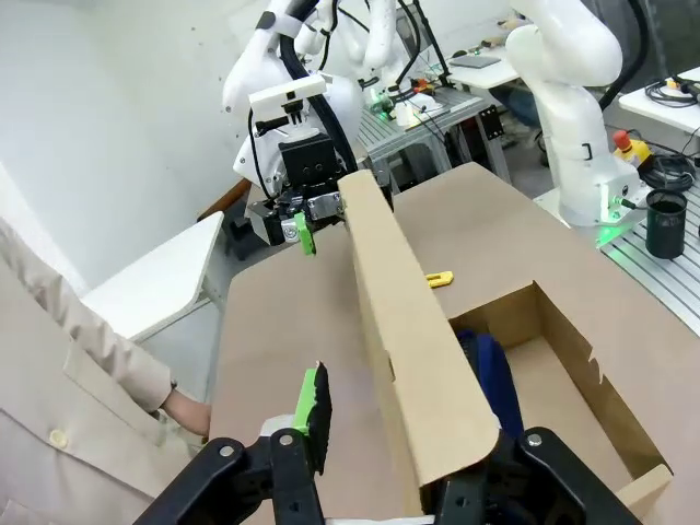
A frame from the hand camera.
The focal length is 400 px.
**Tell which is farther away: pixel 234,183 or pixel 656,219. Return JSON.**
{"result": "pixel 234,183"}

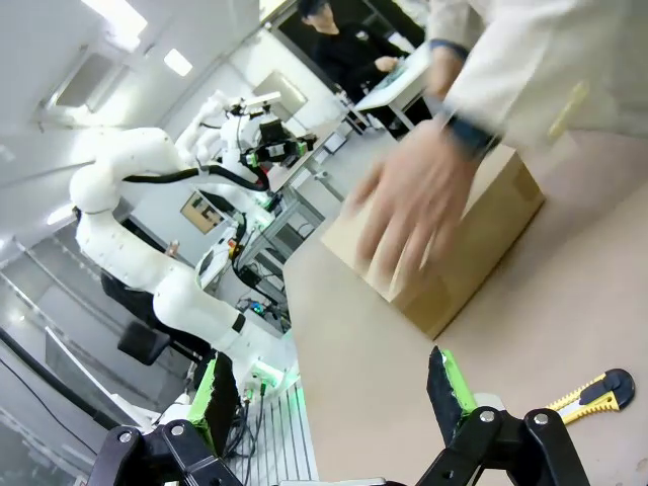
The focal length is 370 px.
**Tell which is farther away: pixel 406,233 or pixel 9,175. Return JSON.**
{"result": "pixel 9,175"}

